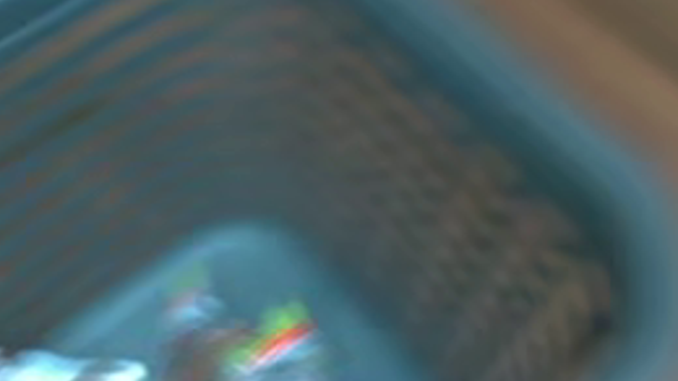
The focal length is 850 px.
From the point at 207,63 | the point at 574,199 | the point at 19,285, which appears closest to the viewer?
the point at 574,199

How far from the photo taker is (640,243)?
29.7 cm

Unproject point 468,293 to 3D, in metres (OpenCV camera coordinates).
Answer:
(0.066, 0.053, 0.427)

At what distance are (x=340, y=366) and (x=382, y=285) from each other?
6.8cm

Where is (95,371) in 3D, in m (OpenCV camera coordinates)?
(-0.152, 0.114, 0.524)

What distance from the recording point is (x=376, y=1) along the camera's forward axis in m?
0.357

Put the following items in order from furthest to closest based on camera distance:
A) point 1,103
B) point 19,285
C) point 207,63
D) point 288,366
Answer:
point 288,366 → point 19,285 → point 207,63 → point 1,103

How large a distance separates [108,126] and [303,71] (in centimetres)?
10.2

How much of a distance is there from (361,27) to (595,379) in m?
0.183

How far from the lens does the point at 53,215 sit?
45.6 cm

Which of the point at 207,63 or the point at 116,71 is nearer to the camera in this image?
the point at 116,71

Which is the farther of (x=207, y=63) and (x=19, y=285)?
(x=19, y=285)

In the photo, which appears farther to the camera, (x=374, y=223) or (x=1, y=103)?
(x=374, y=223)

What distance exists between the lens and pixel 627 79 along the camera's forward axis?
0.711 metres

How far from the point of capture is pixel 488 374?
44.3cm

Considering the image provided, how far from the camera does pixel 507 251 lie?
38.0 cm

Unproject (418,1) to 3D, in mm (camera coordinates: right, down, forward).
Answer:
(32, -73, 346)

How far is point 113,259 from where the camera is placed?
20.51 inches

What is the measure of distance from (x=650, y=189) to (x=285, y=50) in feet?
0.662

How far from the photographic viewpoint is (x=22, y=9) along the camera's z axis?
353 mm

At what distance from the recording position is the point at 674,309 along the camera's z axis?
0.281m

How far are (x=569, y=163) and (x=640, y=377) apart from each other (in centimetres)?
8.7

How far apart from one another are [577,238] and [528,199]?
0.091 ft
